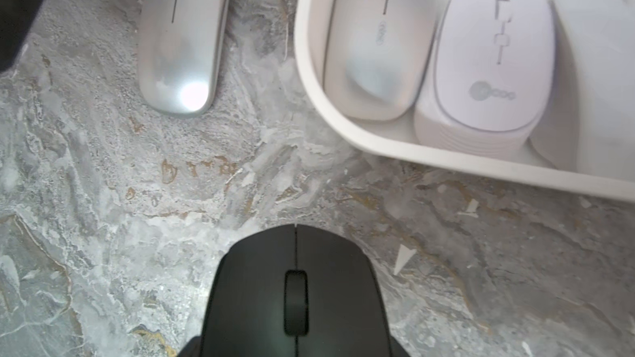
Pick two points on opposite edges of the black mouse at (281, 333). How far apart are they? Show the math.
Physical size ~ 5.3 cm
Edges: (202, 333), (388, 333)
Size in pixels = 388 - 202 = 186 px
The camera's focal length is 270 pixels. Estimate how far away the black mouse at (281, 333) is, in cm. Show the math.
Depth = focal length * physical size / size in pixels = 270 * 5.3 / 186 = 7.7 cm
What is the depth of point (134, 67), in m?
0.206
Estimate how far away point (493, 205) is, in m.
0.165
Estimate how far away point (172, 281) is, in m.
0.194
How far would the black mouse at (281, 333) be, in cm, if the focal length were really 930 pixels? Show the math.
Depth = focal length * physical size / size in pixels = 930 * 5.3 / 186 = 26.5 cm
